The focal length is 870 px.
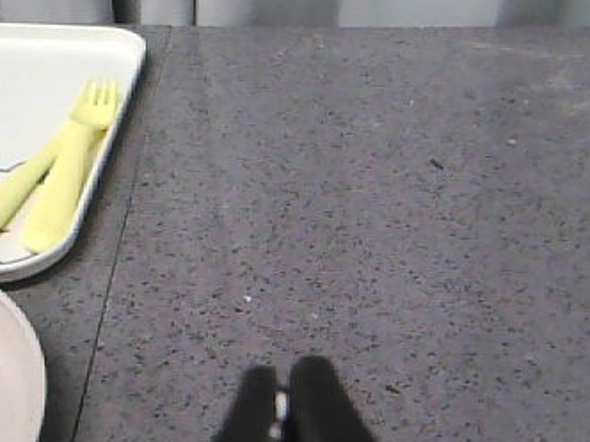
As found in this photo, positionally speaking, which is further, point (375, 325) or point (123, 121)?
point (123, 121)

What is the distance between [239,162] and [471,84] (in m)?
0.182

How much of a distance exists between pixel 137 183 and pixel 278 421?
0.390m

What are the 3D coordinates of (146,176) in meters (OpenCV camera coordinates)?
(-0.082, -0.024, 0.479)

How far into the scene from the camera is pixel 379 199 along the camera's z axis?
469mm

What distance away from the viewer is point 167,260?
16.61 inches

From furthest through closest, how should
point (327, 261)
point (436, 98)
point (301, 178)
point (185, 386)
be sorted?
point (436, 98)
point (301, 178)
point (327, 261)
point (185, 386)

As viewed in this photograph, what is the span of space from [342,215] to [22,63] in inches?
10.31

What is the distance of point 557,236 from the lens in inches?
17.59

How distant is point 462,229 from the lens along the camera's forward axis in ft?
1.472

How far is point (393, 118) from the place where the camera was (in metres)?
0.541

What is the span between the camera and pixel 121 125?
20.68 inches

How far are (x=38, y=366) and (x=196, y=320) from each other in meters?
0.082

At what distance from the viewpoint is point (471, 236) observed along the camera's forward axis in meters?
0.445

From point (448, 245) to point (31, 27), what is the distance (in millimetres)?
337

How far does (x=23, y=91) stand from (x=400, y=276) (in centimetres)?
27.9

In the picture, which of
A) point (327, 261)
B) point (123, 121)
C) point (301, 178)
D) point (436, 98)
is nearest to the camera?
point (327, 261)

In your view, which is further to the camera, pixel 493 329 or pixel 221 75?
pixel 221 75

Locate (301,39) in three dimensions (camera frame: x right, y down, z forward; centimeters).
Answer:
(0.5, -13.2, 63.2)

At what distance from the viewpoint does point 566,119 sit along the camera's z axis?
0.545 meters

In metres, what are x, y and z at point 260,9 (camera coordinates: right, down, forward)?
(-0.026, -0.160, 0.656)

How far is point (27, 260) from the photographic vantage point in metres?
0.394

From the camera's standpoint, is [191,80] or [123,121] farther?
[191,80]
